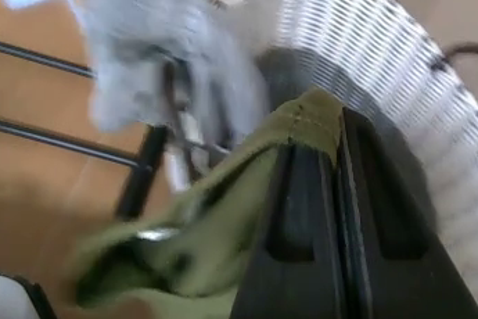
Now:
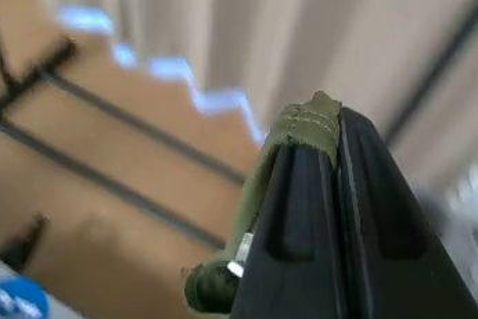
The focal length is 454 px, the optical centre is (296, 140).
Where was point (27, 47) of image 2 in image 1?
out of view
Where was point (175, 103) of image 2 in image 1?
out of view
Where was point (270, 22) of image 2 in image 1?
out of view
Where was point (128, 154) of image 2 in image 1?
out of view
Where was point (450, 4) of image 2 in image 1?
out of view
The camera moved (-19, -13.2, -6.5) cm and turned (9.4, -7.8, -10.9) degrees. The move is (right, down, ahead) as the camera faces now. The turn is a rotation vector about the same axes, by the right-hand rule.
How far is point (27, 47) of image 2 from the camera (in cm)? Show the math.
Match in image 1: out of view, so can't triangulate
Depth ≈ 101.4 cm
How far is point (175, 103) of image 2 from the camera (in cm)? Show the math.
Match in image 1: out of view, so can't triangulate
Depth ≈ 102.1 cm
